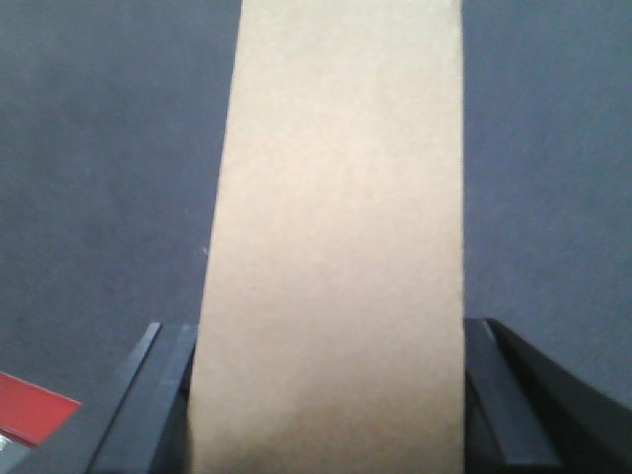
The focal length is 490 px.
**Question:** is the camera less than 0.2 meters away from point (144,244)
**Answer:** no

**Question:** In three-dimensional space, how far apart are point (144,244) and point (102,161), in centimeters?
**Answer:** 12.3 centimeters

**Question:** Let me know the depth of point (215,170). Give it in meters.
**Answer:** 0.492 meters

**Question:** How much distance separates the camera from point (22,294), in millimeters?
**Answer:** 410 millimeters

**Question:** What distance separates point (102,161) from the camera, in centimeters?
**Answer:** 50.2 centimeters

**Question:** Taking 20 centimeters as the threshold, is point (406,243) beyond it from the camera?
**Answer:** no

